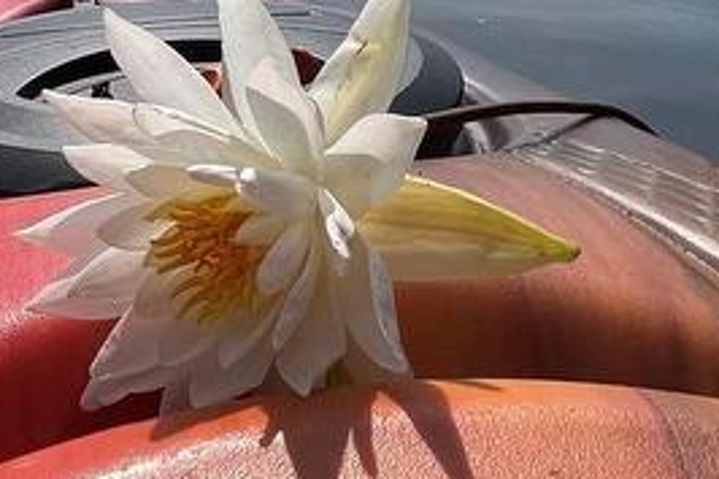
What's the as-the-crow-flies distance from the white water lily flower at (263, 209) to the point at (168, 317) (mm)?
Roughly 37 millimetres.
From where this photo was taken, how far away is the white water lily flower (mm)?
Roughly 504 millimetres.
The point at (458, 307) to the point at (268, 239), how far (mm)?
Roughly 54 millimetres.
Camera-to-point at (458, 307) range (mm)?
Roughly 519 millimetres.
